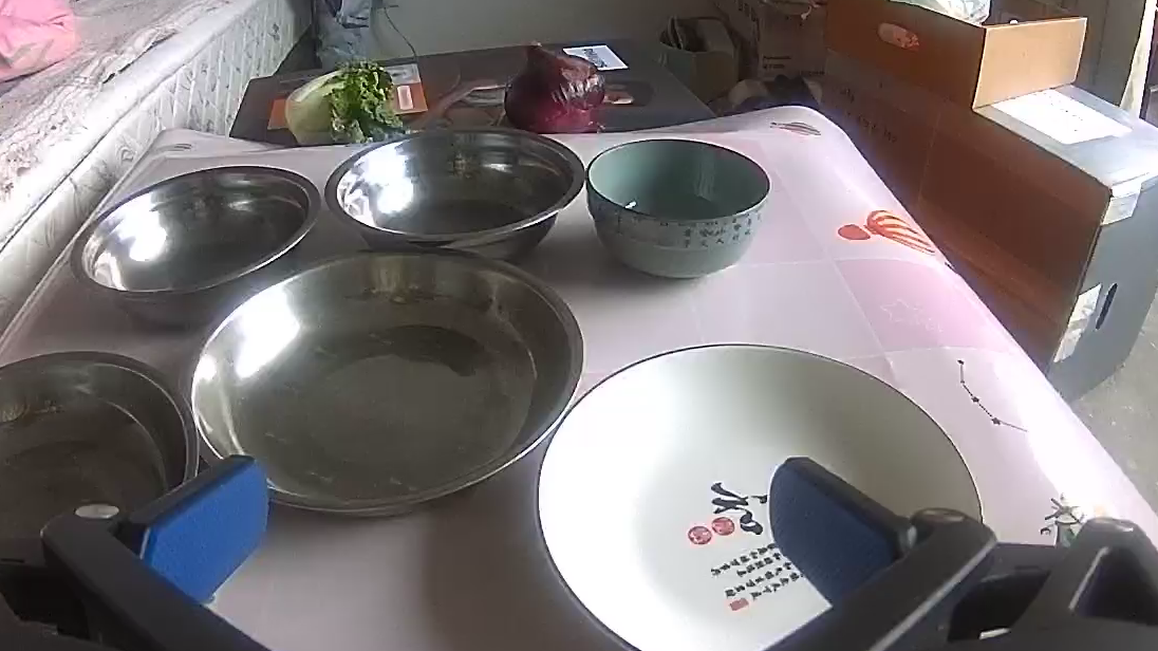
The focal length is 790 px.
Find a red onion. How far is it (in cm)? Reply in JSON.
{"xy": [559, 91], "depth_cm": 77.0}
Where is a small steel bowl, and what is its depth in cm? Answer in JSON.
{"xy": [489, 190], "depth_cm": 57.0}
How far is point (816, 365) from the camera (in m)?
0.375
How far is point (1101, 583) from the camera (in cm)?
7.3
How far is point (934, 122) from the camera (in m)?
1.011
